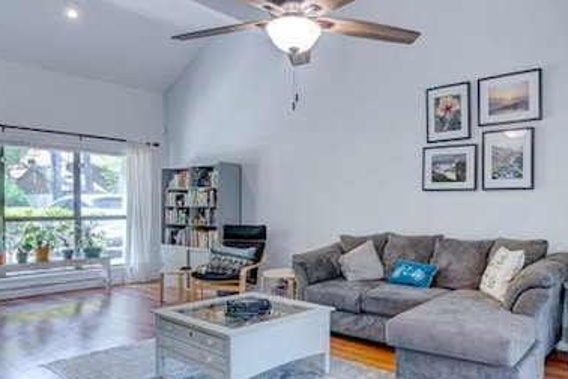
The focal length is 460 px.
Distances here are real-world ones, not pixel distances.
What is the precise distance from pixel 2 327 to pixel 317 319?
11.2 feet

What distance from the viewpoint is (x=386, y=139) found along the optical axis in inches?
187

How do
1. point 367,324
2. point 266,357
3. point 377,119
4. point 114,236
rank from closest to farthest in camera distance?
point 266,357
point 367,324
point 377,119
point 114,236

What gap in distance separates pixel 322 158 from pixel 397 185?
1053mm

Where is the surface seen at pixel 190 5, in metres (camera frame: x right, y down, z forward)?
(-1.06, -2.13, 5.61)

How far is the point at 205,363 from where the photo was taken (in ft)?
8.99

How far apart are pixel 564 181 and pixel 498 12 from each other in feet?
5.28

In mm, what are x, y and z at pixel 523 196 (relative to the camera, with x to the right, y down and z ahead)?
(2092, 61, 3790)

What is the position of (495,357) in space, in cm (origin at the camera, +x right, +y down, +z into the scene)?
(116, 92, 236)

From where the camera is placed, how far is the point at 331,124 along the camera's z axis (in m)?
5.26

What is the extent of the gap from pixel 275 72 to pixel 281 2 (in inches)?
134

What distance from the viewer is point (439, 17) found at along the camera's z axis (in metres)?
4.38

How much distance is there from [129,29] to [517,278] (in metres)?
5.51

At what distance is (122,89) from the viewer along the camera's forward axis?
7.26 meters

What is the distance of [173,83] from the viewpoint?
751 centimetres

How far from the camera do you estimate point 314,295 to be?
4088 millimetres

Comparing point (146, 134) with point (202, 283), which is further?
point (146, 134)

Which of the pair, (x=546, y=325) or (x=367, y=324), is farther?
(x=367, y=324)

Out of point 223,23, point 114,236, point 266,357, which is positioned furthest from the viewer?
point 114,236

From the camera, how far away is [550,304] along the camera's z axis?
3.01 metres

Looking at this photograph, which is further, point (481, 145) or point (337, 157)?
point (337, 157)

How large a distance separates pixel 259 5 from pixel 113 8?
3.92m

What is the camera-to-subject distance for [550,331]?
3.13 metres
